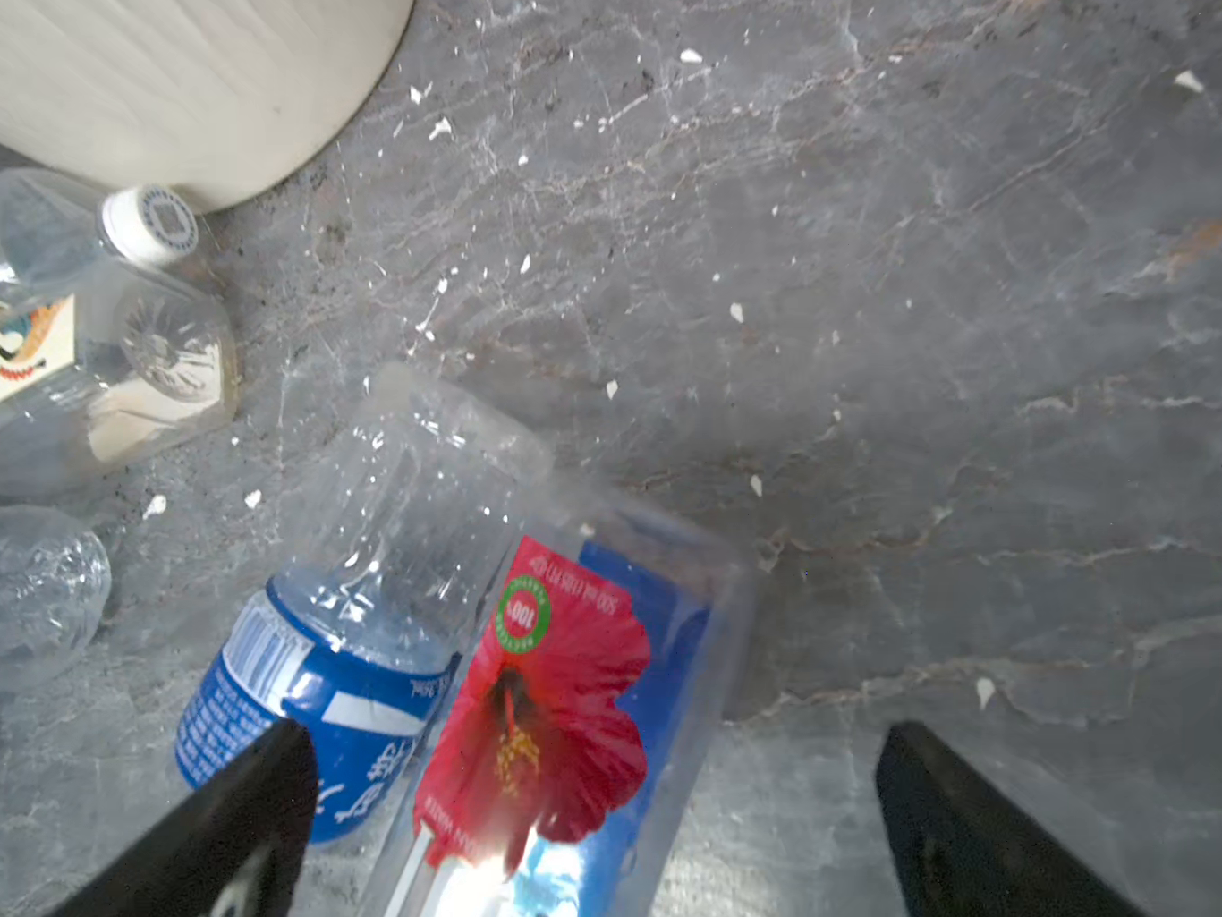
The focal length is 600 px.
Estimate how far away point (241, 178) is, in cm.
27.5
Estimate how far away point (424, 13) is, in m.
0.288
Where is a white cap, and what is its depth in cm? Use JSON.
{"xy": [146, 215], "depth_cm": 24.5}
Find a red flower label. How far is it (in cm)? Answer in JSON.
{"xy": [539, 763], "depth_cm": 12.9}
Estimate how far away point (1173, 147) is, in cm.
18.4
